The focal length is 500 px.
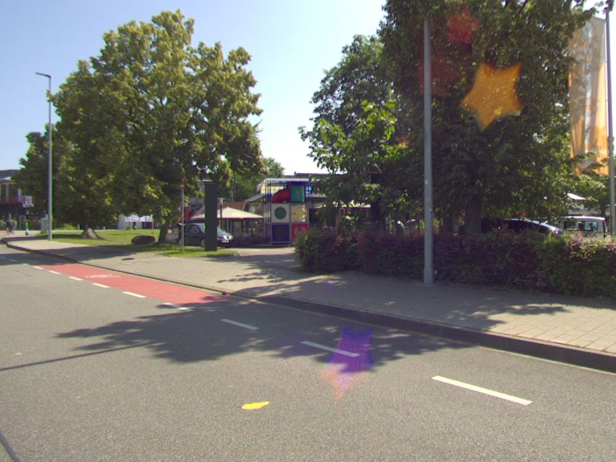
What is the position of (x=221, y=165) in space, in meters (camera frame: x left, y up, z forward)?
(4.18, 3.11, 25.05)

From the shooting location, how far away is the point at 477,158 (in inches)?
408

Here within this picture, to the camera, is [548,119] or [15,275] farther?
[15,275]

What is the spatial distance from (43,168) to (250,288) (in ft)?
104

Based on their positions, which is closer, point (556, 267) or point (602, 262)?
point (602, 262)

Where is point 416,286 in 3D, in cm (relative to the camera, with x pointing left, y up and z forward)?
(-216, -108, 993)

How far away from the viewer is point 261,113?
81.2 feet

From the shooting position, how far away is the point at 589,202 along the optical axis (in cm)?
1177

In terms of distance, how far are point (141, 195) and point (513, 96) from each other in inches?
586

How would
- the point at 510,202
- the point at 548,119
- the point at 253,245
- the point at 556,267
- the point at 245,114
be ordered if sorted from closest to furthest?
the point at 556,267, the point at 548,119, the point at 510,202, the point at 245,114, the point at 253,245

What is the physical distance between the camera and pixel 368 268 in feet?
38.2

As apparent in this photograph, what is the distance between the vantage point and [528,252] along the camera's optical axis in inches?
336

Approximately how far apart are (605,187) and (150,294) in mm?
10260

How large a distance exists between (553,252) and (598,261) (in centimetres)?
74

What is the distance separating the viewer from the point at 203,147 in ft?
82.0

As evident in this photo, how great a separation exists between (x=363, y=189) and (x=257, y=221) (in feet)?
98.9

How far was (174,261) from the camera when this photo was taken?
719 inches

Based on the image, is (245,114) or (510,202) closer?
(510,202)

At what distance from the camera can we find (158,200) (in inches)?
857

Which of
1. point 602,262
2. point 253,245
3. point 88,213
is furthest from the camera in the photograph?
point 88,213

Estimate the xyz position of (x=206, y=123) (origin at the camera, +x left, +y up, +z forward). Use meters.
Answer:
(4.56, 4.74, 23.33)

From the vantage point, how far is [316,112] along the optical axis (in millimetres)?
22237

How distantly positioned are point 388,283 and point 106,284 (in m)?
7.06
